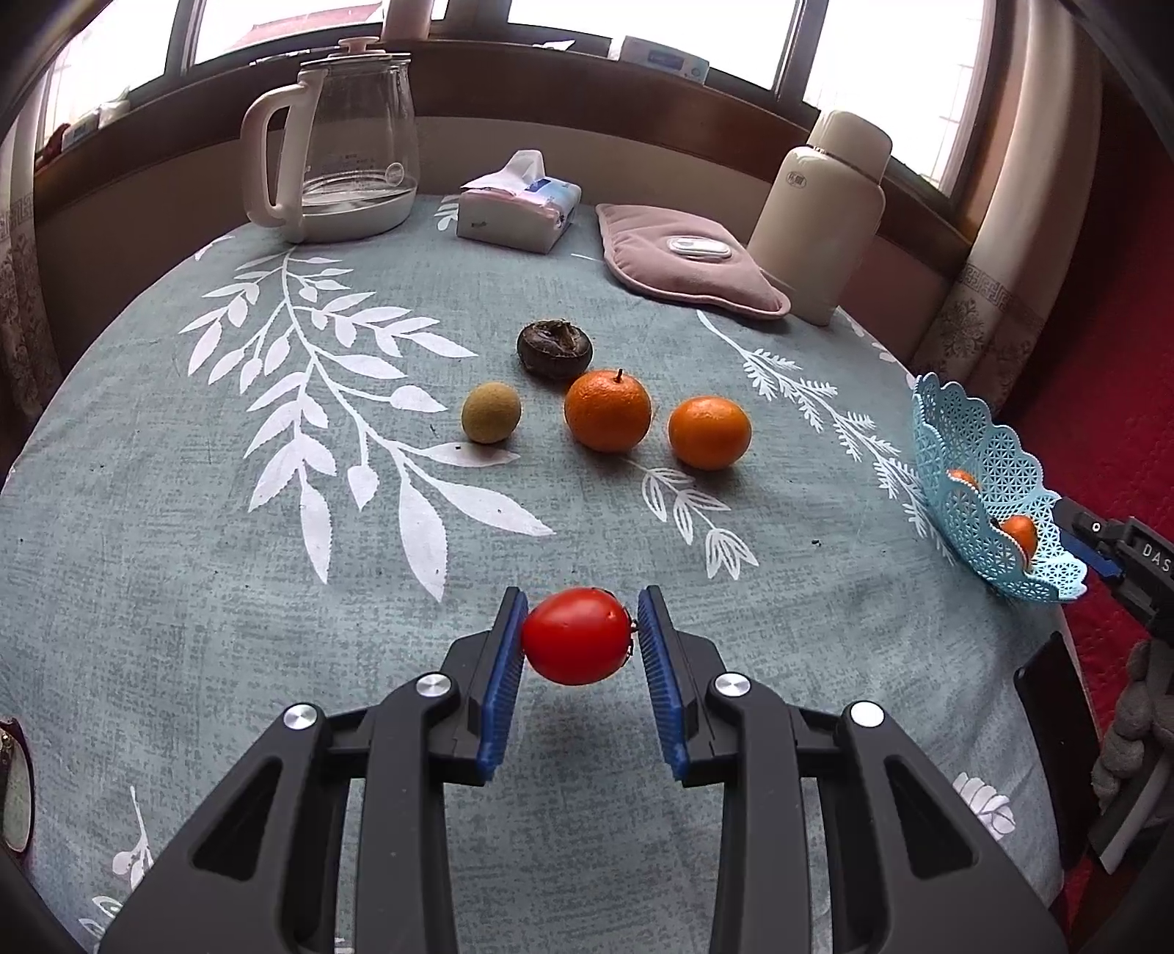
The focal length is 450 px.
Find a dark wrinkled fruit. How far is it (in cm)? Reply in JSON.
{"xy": [552, 349], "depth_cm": 23.0}
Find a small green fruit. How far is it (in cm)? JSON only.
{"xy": [491, 412], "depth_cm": 19.0}
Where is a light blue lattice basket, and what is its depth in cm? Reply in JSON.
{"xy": [955, 432], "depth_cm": 29.6}
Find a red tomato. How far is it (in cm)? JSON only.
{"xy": [577, 637], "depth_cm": 10.4}
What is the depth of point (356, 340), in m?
0.23
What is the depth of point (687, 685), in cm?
7.9
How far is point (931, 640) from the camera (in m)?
0.17
